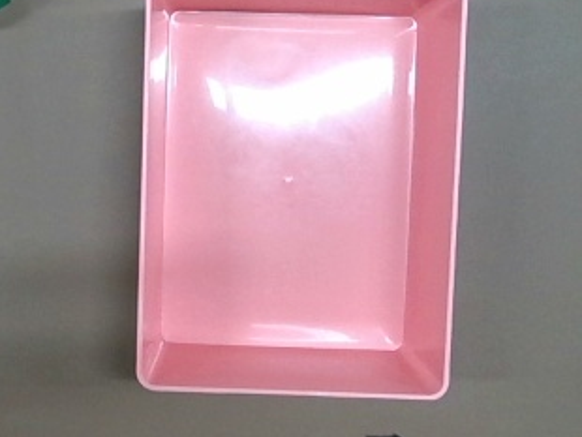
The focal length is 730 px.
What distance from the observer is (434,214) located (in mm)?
613

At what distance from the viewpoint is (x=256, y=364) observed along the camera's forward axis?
0.626 metres

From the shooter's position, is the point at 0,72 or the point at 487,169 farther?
the point at 487,169

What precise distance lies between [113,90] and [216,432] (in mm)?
325

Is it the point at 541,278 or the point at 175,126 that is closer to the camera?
the point at 175,126

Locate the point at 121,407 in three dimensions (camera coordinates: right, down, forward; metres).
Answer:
(-0.156, 0.174, 0.661)

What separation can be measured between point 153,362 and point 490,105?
0.370 meters

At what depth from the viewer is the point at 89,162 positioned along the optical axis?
2.086 ft

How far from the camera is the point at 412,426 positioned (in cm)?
68.9

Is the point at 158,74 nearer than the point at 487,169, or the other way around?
the point at 158,74

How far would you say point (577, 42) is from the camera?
26.28 inches

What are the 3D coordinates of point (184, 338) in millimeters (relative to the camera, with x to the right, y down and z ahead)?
(-97, 109, 661)

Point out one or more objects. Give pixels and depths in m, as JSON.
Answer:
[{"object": "pink bin", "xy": [306, 184], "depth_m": 0.657}]

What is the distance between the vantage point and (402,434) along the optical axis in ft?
2.260

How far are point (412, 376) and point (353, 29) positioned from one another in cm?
30.2

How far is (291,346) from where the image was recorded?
670 millimetres

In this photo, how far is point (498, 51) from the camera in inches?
26.04

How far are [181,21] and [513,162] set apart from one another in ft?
1.054
